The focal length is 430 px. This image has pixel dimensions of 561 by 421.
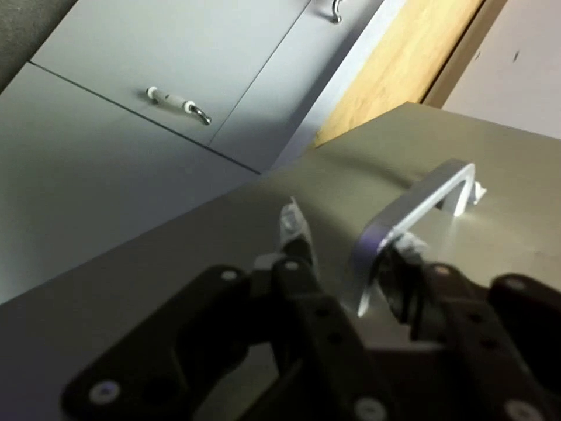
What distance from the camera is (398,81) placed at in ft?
1.857

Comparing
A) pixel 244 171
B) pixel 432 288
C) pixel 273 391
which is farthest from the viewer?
pixel 244 171

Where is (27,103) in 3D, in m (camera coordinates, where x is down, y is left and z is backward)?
(-0.187, 0.444, -0.726)

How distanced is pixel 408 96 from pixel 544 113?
0.163 meters

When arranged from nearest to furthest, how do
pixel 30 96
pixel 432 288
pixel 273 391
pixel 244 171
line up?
pixel 273 391 < pixel 432 288 < pixel 244 171 < pixel 30 96

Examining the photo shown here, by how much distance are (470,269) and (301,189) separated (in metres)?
0.091

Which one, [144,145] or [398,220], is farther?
[144,145]

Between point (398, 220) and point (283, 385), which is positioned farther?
point (398, 220)

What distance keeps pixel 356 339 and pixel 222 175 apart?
453 mm

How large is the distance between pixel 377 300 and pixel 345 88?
14.41 inches

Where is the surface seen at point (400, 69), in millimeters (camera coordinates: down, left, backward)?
(-180, -152, -560)

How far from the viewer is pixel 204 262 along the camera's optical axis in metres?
0.184

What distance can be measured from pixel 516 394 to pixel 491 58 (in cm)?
63.4

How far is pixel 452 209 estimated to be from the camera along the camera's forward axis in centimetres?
19.9

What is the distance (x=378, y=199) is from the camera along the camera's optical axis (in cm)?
21.3

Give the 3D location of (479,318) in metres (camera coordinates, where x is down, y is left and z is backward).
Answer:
(0.025, -0.045, -0.100)

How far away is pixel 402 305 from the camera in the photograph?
142 millimetres

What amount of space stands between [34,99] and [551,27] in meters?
0.798

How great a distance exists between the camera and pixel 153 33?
671mm

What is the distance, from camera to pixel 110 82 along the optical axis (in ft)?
2.180

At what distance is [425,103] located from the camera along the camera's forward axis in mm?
634

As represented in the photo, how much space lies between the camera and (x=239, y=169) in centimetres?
52.4

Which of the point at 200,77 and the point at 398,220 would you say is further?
the point at 200,77
